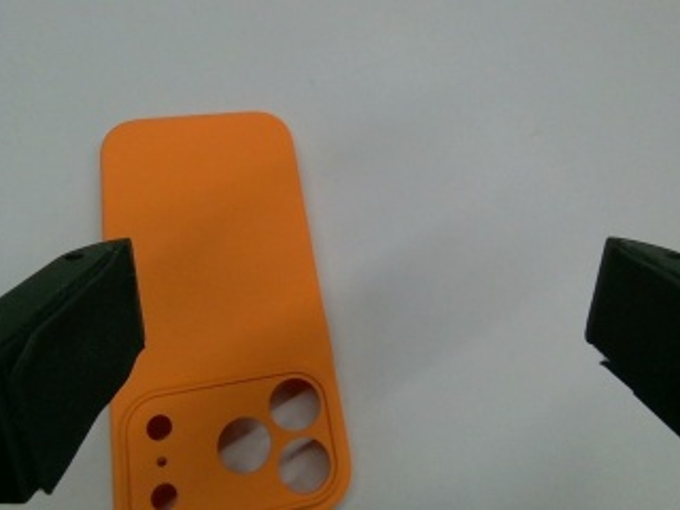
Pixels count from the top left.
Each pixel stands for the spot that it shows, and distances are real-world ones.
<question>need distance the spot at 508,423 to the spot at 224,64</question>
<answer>19.8 cm</answer>
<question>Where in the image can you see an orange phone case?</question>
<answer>215,309</answer>
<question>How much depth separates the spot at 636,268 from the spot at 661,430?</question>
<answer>11.3 cm</answer>
